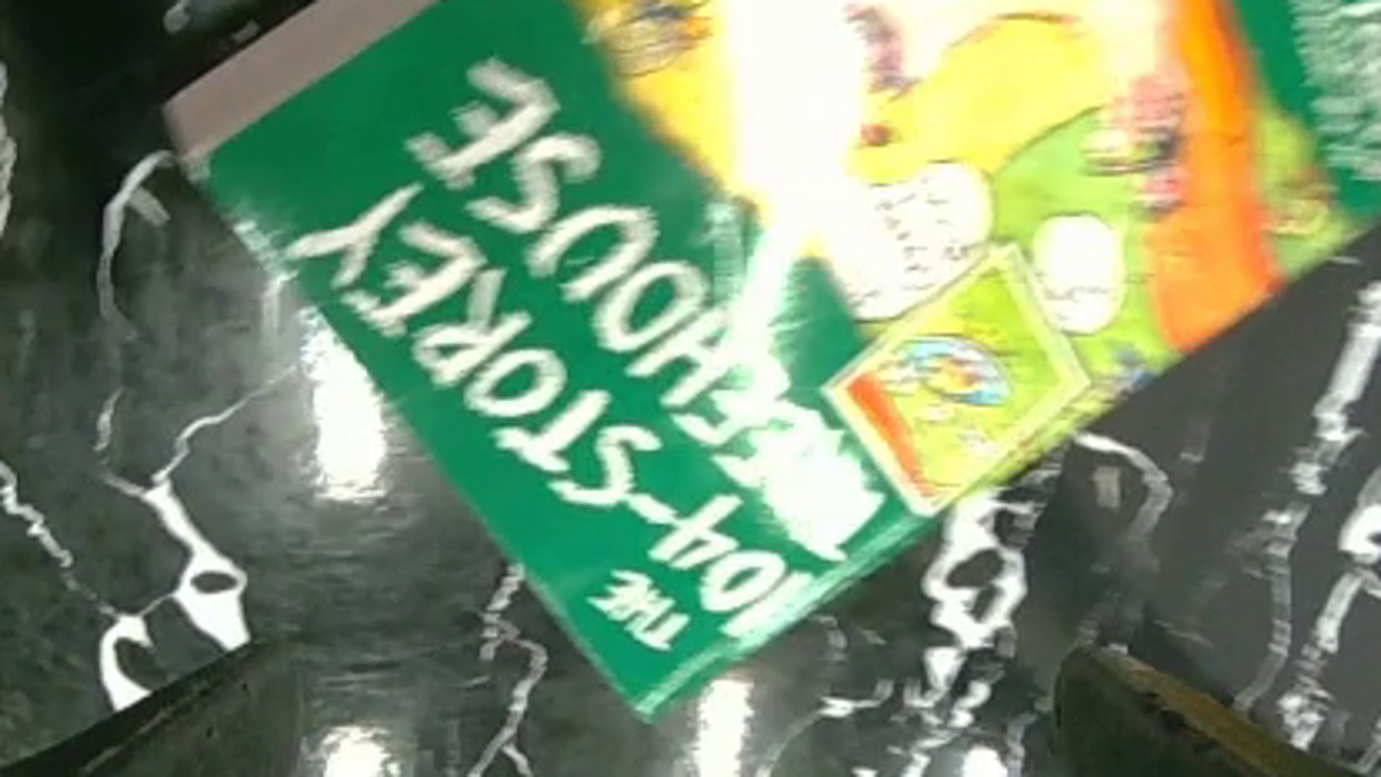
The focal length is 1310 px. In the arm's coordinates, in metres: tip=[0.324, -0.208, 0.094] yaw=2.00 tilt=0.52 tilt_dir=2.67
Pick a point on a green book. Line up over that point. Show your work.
Green book: pixel (888, 88)
Where the gripper would land: (526, 439)
Offset right in the picture ≈ 0.056 m
Offset up in the picture ≈ 0.048 m
Picture right, in the arm's axes = (cos(yaw), sin(yaw)) = (cos(2.00), sin(2.00)) = (-0.416, 0.909)
Picture up, in the arm's axes = (-sin(yaw), cos(yaw)) = (-0.909, -0.416)
Move = offset right × picture right + offset up × picture up = 0.056 × (-0.416, 0.909) + 0.048 × (-0.909, -0.416) = (-0.067, 0.031) m
New position = tip + move = (0.324, -0.208) + (-0.067, 0.031) = (0.257, -0.177) m
Length of the move = √((-0.067)² + 0.031²) = 0.074 m
Already lined up (within 0.02 m)? 0.074 ≥ 0.02, so no
